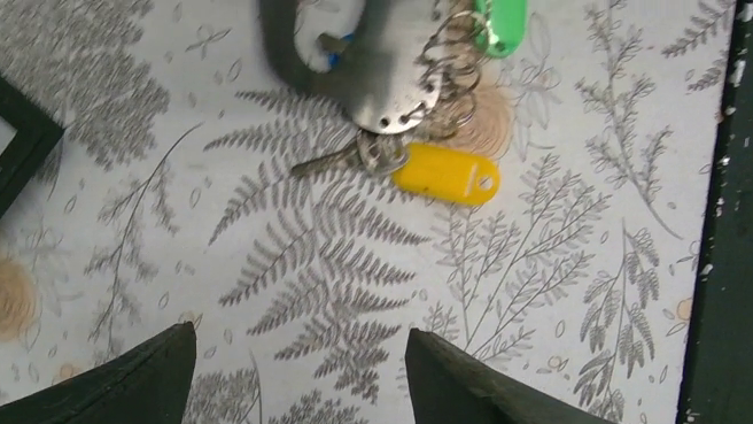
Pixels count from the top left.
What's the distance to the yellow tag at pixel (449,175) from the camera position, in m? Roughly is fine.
Approximately 0.22m.
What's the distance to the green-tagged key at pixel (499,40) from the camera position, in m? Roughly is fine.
Approximately 0.21m.
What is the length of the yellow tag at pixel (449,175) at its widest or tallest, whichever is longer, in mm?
I'd say 42mm.
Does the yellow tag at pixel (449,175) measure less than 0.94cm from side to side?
no
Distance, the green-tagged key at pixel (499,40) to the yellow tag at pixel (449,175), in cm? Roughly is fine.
Roughly 6cm in a straight line.
